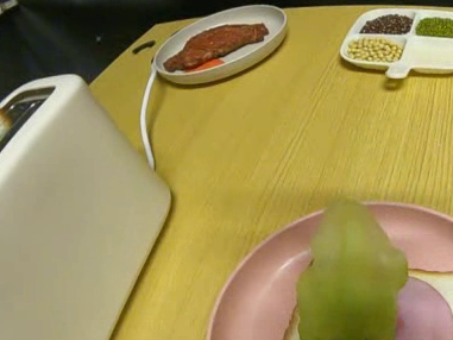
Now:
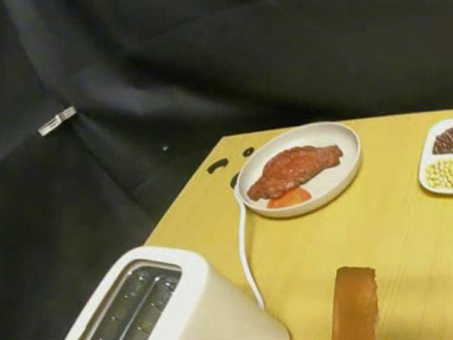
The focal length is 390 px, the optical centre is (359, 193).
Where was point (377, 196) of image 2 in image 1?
[294, 68]
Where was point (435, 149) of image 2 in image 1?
[363, 29]
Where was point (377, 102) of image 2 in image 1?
out of view
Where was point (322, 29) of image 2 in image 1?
out of view
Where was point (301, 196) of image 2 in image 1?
[216, 64]
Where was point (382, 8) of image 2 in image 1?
out of view
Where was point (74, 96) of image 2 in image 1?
out of view
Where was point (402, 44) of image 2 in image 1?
out of view
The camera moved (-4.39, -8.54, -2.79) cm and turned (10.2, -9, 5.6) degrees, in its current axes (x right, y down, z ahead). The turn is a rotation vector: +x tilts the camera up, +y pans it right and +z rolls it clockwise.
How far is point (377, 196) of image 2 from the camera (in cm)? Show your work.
Same point in image 1: (294, 68)
Lens distortion: too large to triangulate
Depth by eye: about 50.2 cm
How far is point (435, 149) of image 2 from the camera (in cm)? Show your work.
Same point in image 1: (363, 29)
Lens distortion: too large to triangulate
Depth by eye: about 52.7 cm
